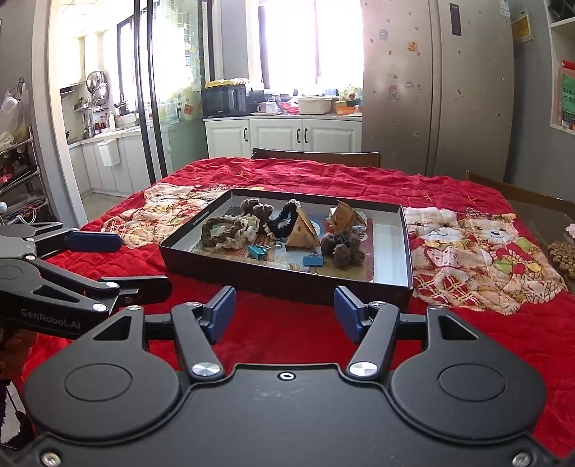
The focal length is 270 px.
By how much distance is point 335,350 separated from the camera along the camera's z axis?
234 millimetres

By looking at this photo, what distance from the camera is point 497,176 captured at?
1.182 metres

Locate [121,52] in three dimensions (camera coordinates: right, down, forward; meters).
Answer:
(-2.332, -2.462, 2.653)

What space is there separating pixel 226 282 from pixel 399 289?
0.201 m

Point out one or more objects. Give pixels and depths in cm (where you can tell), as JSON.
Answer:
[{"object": "brown braided hair tie", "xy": [222, 230]}, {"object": "red quilted cloth", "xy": [467, 252], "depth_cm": 34.7}, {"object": "shallow black box", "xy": [287, 280], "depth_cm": 28.7}]

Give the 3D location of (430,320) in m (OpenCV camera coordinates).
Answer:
(0.047, 0.031, 0.074)

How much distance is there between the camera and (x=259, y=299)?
0.994 feet

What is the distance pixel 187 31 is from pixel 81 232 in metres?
2.538

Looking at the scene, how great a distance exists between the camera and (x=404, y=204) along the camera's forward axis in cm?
51.0

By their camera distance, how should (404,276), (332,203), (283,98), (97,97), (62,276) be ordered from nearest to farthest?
(62,276) → (404,276) → (332,203) → (283,98) → (97,97)

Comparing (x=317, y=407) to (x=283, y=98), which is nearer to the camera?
(x=317, y=407)

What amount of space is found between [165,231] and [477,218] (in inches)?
23.80

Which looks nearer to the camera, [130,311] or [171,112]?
[130,311]

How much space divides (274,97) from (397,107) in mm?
1182

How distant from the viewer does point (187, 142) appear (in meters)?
2.155

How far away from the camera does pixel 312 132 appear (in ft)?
6.160

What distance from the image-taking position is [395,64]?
3.806ft

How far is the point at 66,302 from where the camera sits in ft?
0.295
